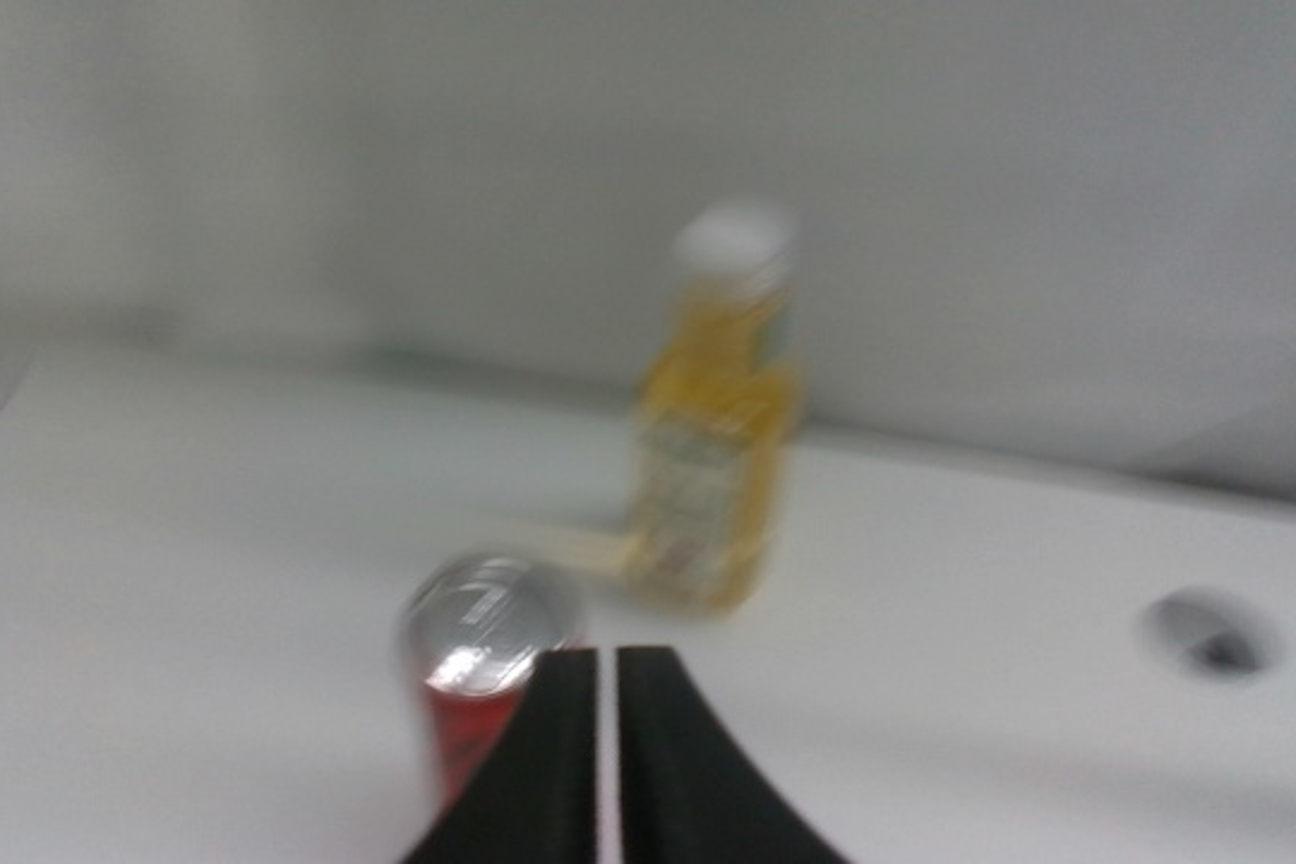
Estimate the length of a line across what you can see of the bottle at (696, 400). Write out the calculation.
Physical size ≈ 6.5 cm
Endpoints: (644, 388), (792, 422)
Size in the image = √((792 − 644)² + (422 − 388)²) = 152 px
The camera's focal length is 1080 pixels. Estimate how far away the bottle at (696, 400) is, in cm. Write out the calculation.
Depth = focal length × physical size / size in the image = 1080 × 6.5 / 152 = 46.2 cm
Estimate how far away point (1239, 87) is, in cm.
46.5
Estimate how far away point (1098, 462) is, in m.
0.629
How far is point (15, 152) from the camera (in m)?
0.626
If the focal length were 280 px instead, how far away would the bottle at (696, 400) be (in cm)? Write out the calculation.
Depth = focal length × physical size / size in the image = 280 × 6.5 / 152 = 12.0 cm
